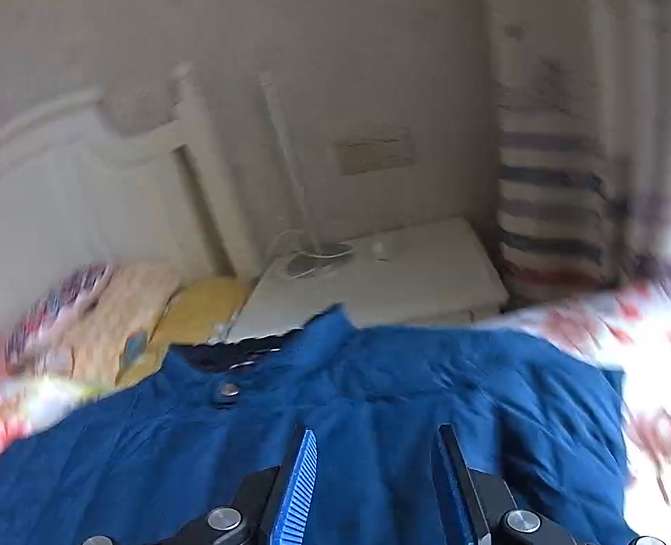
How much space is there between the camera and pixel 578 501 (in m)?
0.149

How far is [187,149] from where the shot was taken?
37.97 inches

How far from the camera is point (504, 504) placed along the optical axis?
0.072 meters

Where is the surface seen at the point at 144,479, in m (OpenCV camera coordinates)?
(-0.124, 0.124, 0.227)

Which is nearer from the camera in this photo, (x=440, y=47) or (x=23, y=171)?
(x=440, y=47)

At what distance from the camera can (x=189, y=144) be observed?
3.130ft

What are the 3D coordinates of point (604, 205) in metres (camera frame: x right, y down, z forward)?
(0.362, -0.105, 0.498)

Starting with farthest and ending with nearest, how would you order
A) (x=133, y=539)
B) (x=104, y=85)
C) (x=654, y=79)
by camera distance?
(x=104, y=85) → (x=654, y=79) → (x=133, y=539)

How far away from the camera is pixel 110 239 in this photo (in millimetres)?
1092

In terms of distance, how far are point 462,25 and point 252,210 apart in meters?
0.669

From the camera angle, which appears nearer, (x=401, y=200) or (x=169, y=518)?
(x=169, y=518)

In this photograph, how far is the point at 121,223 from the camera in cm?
107.3

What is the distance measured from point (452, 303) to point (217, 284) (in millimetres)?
601

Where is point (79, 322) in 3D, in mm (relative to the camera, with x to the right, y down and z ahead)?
(-602, 94, 869)

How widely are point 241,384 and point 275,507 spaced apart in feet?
0.894

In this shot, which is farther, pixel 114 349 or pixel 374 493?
pixel 114 349

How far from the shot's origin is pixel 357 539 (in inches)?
6.79

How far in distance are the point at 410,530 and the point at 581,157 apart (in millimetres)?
632

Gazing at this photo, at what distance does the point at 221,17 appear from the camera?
865 millimetres

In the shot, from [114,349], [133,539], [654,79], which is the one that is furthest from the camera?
[114,349]

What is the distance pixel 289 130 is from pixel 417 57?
339mm

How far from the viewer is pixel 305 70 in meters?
0.908

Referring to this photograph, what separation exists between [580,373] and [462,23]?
34.49 inches
